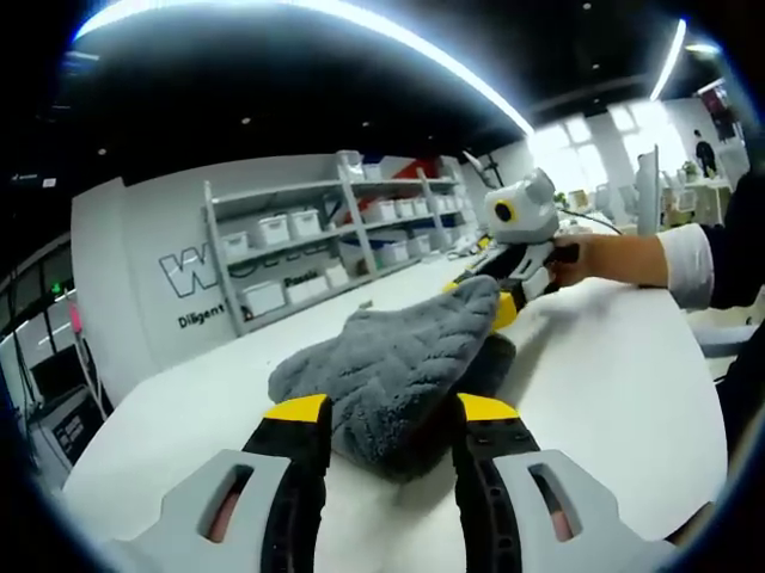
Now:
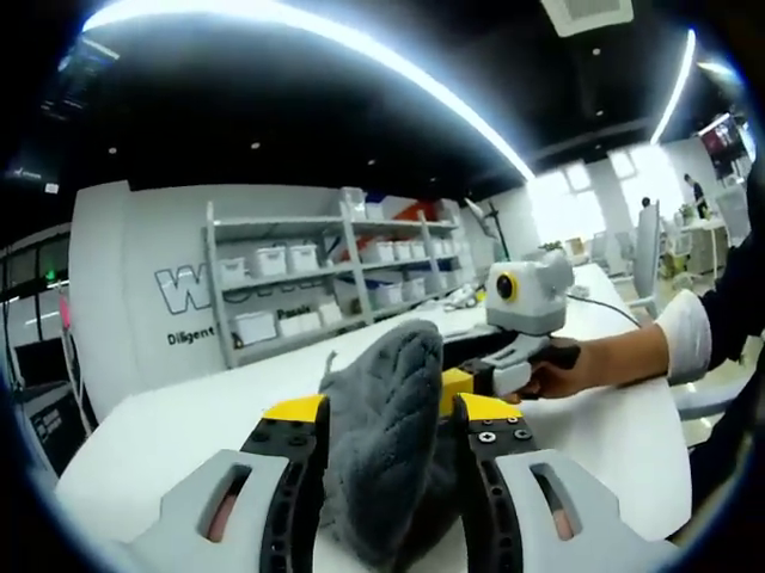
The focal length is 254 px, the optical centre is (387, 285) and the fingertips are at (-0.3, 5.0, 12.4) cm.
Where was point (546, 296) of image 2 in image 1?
[539, 209]
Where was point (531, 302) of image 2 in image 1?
[528, 218]
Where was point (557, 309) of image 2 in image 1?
[551, 217]
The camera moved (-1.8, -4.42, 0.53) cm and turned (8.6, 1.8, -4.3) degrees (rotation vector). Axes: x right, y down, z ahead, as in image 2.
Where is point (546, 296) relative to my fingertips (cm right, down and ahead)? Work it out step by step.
In image 1: (539, 209)
Lens distortion: too large to triangulate
Estimated depth ~ 20.6 cm
Right of the camera ~ 15.1 cm
Down from the camera ~ 1.0 cm
From the fingertips = (right, down, depth) - fingertips = (15.1, 1.0, 20.6) - (-0.3, 5.0, 12.4) = (15.4, -4.0, 8.2) cm
Is that point where the fingertips would close? no
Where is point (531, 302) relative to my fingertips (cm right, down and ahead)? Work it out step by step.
In image 1: (528, 218)
Lens distortion: too large to triangulate
Estimated depth ~ 20.9 cm
Right of the camera ~ 13.4 cm
Down from the camera ~ 1.6 cm
From the fingertips = (right, down, depth) - fingertips = (13.4, 1.6, 20.9) - (-0.3, 5.0, 12.4) = (13.7, -3.4, 8.5) cm
Is that point where the fingertips would close? no
